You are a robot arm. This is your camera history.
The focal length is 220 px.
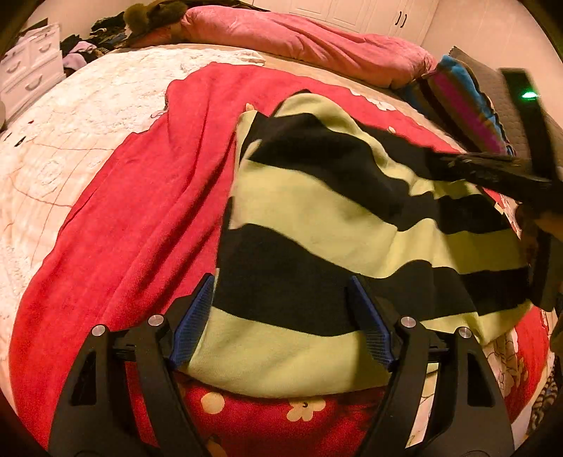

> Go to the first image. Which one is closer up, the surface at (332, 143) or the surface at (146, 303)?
Looks like the surface at (146, 303).
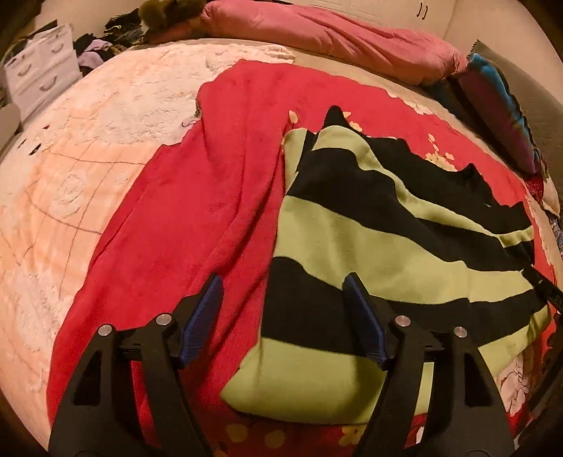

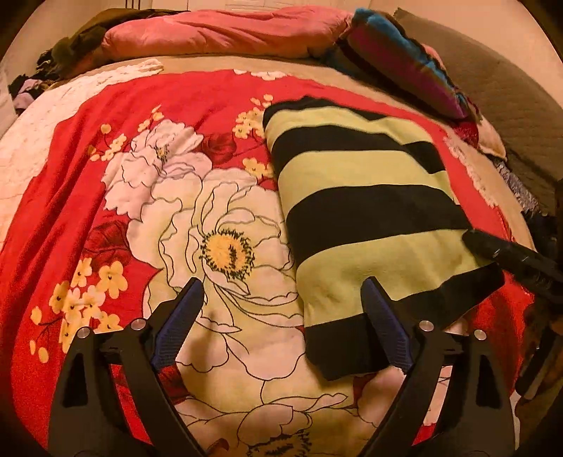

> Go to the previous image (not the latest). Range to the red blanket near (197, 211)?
Roughly 14.3 cm from the viewpoint.
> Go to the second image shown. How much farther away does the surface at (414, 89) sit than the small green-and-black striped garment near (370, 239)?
That's about 39.4 cm.
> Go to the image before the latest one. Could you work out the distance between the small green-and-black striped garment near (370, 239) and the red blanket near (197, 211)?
I get 11.5 cm.
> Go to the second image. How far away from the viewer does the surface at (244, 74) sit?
Around 24.5 cm.
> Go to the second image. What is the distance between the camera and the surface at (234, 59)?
The camera is 36.1 cm from the surface at (234, 59).
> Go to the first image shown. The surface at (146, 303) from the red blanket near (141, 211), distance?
About 6.8 cm.
